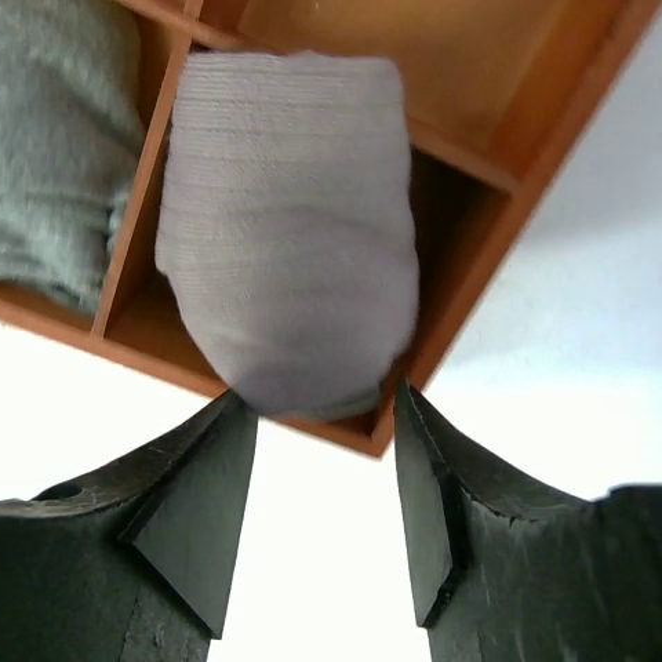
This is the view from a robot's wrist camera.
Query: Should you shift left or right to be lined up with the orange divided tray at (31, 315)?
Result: Left.
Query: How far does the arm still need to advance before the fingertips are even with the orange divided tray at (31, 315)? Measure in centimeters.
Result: 1.5 centimeters.
